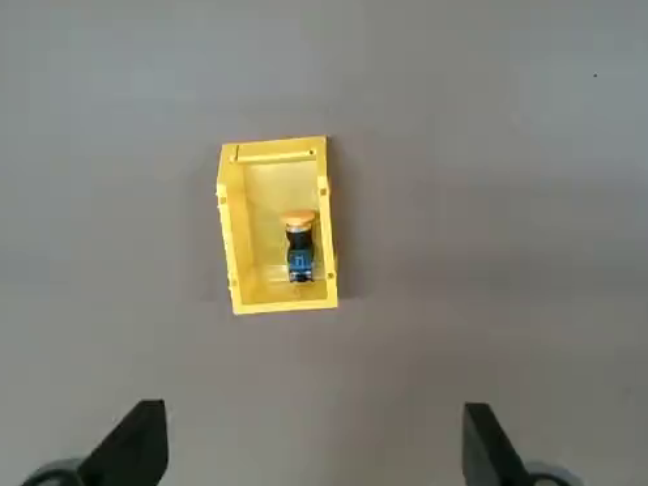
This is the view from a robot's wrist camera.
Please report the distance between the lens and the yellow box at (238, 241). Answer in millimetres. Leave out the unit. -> 560
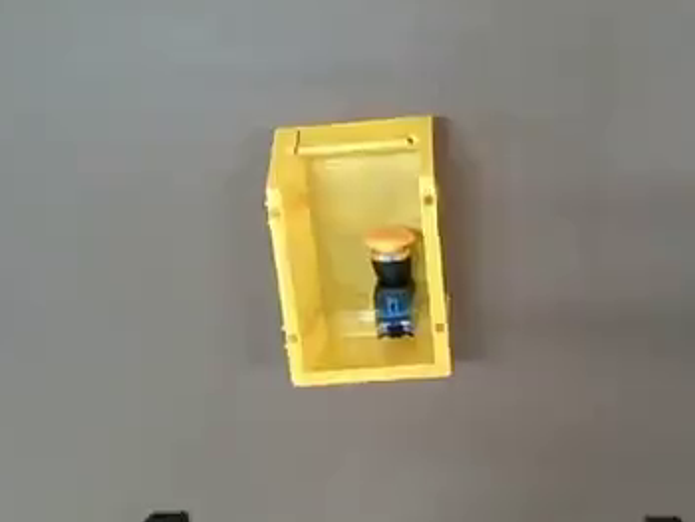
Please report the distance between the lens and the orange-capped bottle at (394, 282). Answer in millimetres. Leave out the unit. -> 577
